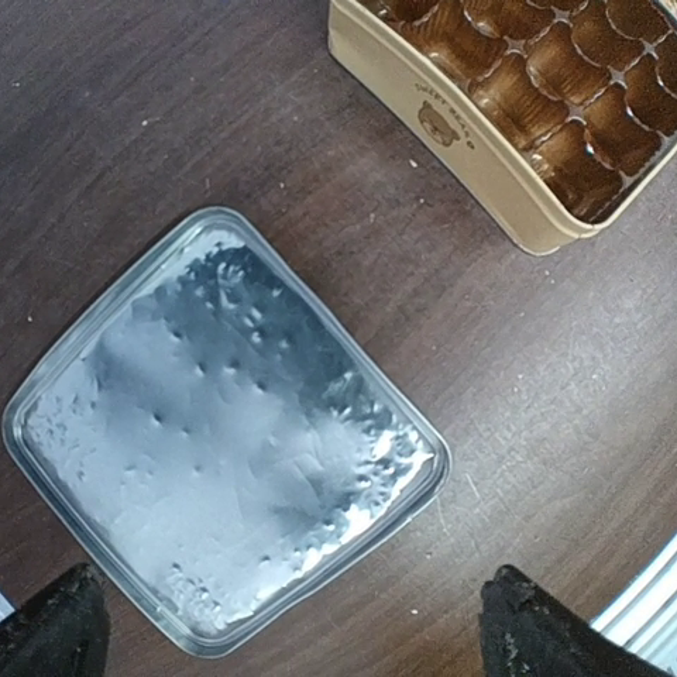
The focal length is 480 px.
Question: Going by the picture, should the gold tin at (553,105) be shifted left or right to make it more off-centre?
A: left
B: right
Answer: B

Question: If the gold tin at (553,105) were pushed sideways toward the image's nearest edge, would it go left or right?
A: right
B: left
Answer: A

